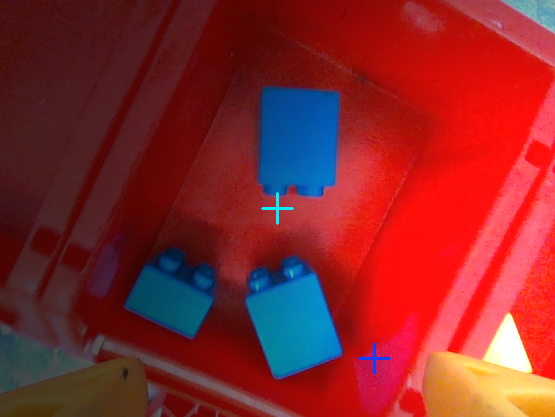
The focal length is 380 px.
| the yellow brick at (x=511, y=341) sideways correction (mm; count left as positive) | -105 |
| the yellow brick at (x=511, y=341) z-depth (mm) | 174 |
